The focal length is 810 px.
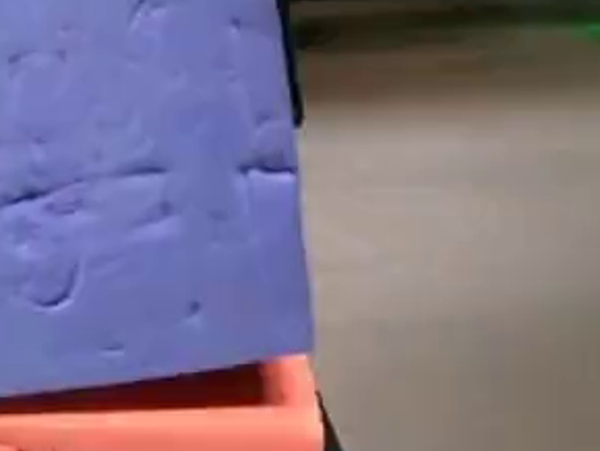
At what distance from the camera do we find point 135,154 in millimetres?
93

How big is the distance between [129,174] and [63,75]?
1.4 centimetres

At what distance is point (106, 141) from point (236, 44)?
0.019 m

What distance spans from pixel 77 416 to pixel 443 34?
0.834m

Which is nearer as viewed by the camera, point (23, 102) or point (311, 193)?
point (23, 102)

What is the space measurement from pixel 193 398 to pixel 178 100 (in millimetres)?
43

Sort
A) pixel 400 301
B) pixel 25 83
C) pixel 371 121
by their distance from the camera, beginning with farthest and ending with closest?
1. pixel 371 121
2. pixel 400 301
3. pixel 25 83

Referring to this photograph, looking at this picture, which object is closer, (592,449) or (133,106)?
(133,106)

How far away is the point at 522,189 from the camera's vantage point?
39.8 cm

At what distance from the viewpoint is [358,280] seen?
0.303 m

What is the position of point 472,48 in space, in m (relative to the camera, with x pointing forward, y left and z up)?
(0.787, -0.162, 0.170)

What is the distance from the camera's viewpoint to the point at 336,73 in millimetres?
692

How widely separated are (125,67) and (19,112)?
0.013 metres

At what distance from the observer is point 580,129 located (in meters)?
0.503

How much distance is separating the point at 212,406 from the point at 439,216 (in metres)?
0.266

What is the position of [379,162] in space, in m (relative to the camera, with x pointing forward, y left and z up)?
(0.445, -0.042, 0.035)

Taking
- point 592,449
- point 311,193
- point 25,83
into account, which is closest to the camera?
point 25,83

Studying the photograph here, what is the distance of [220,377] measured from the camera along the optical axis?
0.377 feet

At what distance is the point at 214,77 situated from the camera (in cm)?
9.3

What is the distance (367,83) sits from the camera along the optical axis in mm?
639

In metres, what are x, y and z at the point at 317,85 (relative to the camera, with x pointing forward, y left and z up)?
(0.645, -0.013, 0.112)

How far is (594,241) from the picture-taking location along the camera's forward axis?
339mm

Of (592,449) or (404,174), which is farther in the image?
(404,174)
